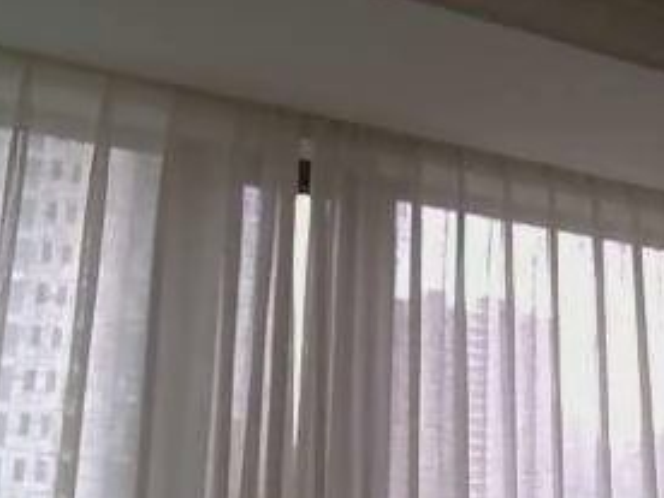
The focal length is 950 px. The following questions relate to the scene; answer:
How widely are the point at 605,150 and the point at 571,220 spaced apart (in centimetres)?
43.8

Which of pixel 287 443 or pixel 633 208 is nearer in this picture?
pixel 287 443

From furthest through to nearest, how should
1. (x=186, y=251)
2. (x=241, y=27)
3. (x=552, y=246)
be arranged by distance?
(x=552, y=246) > (x=186, y=251) > (x=241, y=27)

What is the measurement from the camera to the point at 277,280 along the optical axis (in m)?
2.694

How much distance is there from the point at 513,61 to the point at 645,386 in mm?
1317

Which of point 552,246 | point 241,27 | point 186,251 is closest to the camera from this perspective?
point 241,27

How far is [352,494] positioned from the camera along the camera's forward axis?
259.9 cm

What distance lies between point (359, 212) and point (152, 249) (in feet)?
2.025

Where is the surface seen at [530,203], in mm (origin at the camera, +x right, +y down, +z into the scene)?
(652, -152, 3069)

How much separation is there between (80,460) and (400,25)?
1285 mm

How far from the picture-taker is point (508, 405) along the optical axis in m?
2.831

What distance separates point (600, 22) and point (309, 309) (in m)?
1.117

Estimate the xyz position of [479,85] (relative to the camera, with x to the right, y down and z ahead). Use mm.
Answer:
(376, -413, 2393)

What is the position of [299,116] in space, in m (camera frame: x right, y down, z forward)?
(-0.085, -0.387, 2.862)

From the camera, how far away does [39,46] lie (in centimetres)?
244.6

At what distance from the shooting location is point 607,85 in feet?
7.595

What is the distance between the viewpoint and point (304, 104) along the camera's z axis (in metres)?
2.623

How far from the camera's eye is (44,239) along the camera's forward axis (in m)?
2.512

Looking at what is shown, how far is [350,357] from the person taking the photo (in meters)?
2.717

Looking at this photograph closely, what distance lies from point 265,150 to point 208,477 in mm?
931

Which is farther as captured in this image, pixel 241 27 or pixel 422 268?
pixel 422 268

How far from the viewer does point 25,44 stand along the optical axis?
2.439 meters
